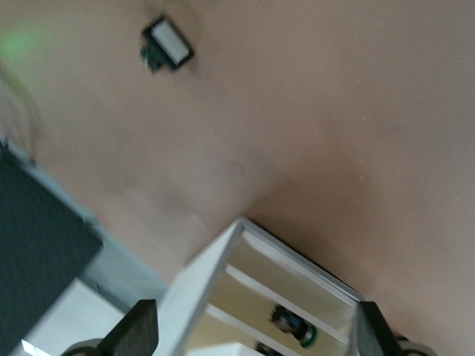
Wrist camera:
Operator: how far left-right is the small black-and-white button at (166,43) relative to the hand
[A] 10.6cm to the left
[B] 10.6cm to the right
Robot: [A]
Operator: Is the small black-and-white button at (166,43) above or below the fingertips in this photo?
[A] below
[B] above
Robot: [B]
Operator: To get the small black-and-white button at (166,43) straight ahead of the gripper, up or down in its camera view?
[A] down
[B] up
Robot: [B]
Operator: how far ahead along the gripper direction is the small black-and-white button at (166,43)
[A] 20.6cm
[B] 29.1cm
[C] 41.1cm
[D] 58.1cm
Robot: [A]
